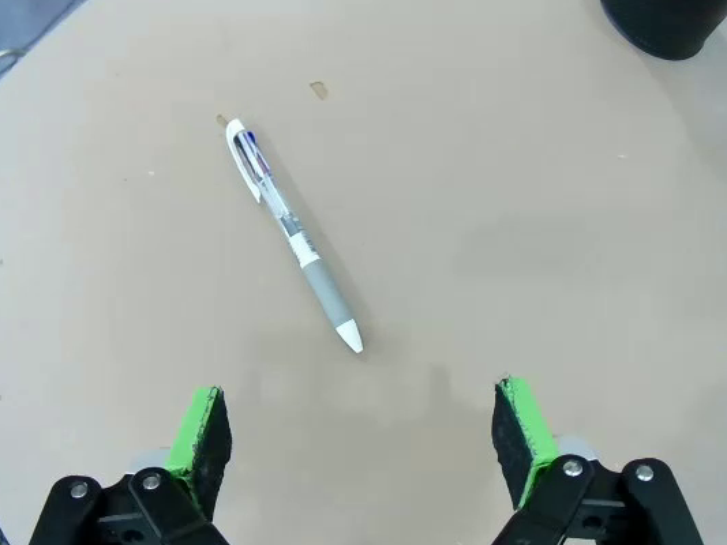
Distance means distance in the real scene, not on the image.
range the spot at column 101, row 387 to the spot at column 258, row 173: 16 centimeters
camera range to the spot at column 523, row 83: 25 centimeters
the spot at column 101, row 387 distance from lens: 26 centimeters
